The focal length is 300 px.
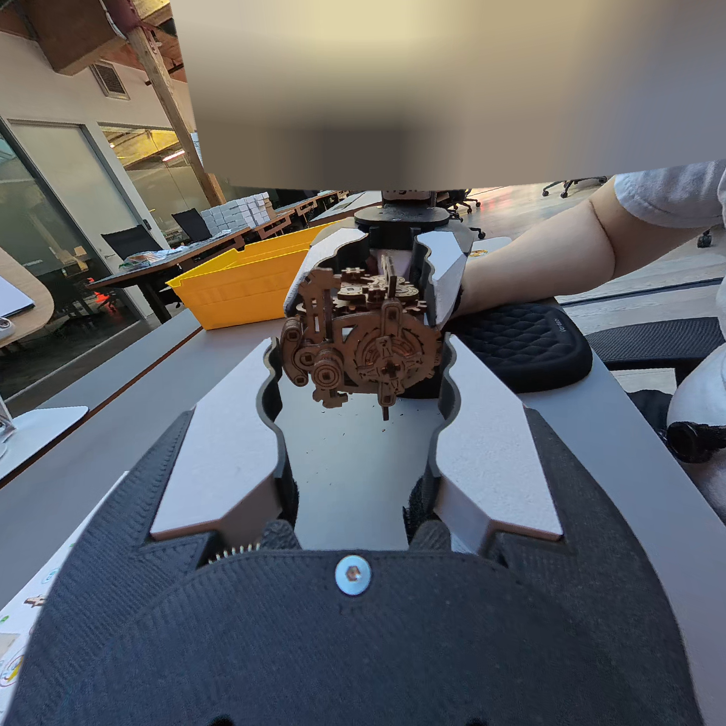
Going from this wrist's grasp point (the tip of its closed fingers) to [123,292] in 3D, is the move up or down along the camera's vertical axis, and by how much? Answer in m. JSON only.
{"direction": "up", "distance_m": 0.972}

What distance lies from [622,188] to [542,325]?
0.149 metres

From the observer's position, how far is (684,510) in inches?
5.81

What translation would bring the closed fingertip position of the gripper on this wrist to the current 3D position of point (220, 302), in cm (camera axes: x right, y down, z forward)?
(-24.5, -9.0, 37.1)

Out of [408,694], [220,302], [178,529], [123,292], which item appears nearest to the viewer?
[408,694]

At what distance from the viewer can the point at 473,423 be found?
8.4 centimetres

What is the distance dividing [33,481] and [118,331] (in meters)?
4.966

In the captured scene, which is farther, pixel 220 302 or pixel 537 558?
pixel 220 302

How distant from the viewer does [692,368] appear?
38.0 cm

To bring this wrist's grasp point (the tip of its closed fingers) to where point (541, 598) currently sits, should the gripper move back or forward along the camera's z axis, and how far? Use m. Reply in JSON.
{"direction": "back", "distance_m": 0.105}

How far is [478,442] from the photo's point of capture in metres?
0.079

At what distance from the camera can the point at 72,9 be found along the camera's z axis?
3.386 m

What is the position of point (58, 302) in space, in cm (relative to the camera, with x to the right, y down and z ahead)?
(-361.1, -71.9, 361.1)

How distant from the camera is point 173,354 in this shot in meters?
0.518

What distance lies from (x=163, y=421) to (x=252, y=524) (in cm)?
34.3

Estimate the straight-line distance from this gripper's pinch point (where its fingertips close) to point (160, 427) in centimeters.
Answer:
30.1

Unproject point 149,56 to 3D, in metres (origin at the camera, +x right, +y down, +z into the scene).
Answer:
(-2.460, -3.543, 3.517)

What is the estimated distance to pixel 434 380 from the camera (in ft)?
0.832

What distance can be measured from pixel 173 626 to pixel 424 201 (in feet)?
0.912

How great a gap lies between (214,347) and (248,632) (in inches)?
20.14

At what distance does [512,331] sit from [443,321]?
0.170 metres

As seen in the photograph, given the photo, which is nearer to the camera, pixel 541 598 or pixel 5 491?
pixel 541 598

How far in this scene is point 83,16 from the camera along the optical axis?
3.399 m

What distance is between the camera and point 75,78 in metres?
3.960

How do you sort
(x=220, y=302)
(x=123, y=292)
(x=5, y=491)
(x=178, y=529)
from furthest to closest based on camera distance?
(x=123, y=292)
(x=220, y=302)
(x=5, y=491)
(x=178, y=529)

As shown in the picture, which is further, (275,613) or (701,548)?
(701,548)

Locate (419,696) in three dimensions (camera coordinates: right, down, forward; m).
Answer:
(0.007, 0.042, 0.039)
